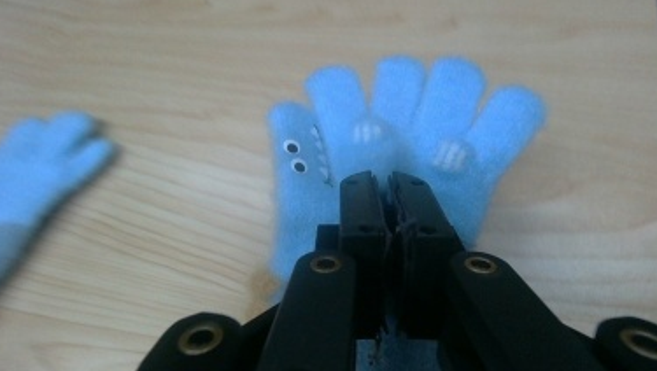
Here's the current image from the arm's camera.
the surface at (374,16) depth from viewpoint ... 24 cm
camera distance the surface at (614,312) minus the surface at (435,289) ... 6 cm
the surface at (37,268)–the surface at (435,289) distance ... 19 cm
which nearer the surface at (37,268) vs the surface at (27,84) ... the surface at (37,268)
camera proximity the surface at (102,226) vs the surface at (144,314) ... the surface at (144,314)
